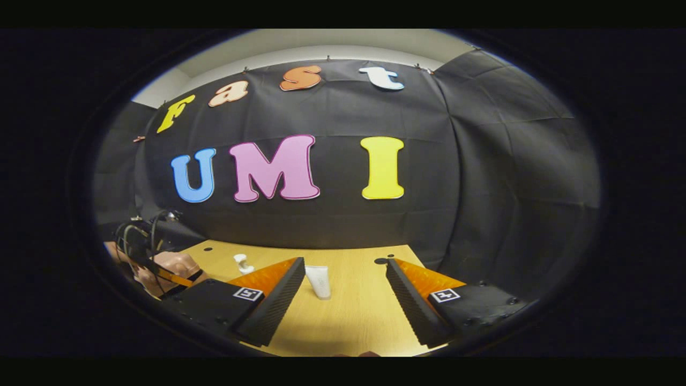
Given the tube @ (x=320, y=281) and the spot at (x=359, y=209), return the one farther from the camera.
the spot at (x=359, y=209)
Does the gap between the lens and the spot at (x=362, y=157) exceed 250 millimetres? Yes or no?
yes
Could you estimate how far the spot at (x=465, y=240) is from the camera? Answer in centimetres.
61.8 centimetres
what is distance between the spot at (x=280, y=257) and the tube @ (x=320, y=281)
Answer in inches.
13.6 inches
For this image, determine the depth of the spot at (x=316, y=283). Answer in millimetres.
356 millimetres
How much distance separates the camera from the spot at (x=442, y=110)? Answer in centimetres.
52.1 centimetres
